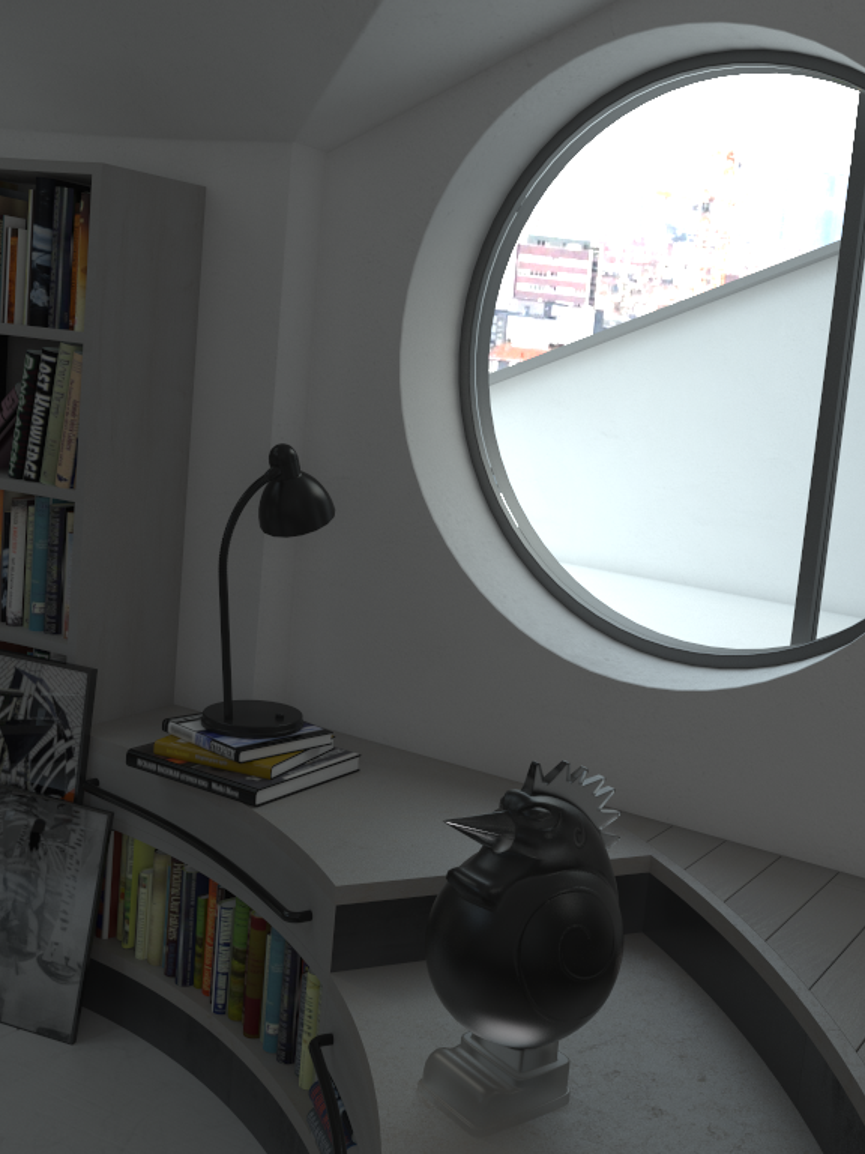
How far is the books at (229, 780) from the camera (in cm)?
310.8
